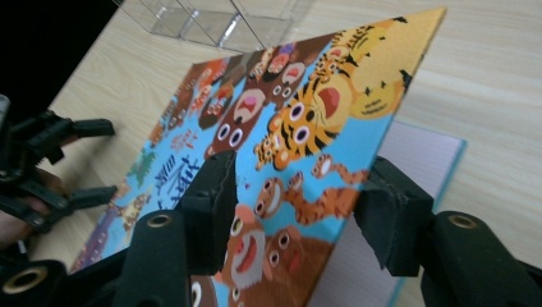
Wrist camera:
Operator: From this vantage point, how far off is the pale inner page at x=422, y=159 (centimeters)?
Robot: 17.8
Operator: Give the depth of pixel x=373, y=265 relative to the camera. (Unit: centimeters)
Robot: 17.0
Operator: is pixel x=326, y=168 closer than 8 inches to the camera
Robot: Yep.
